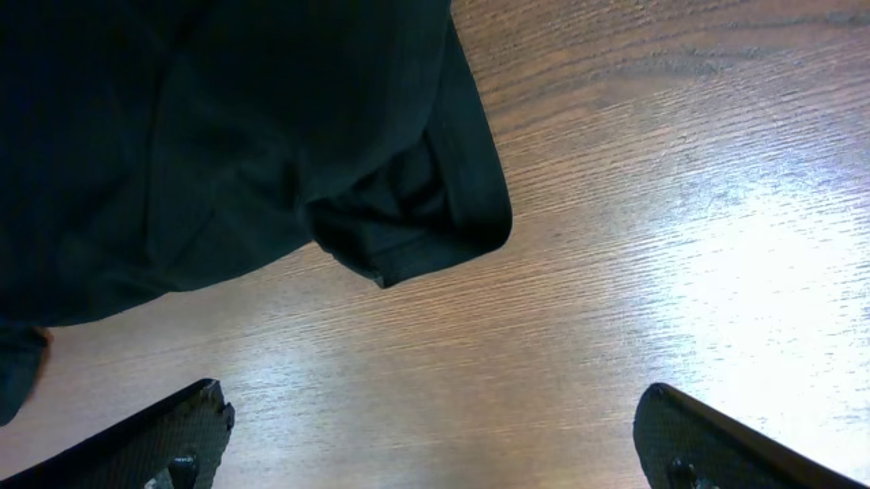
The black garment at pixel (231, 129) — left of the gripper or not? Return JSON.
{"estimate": true}
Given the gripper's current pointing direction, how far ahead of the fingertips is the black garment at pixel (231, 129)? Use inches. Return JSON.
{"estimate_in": 5.5}
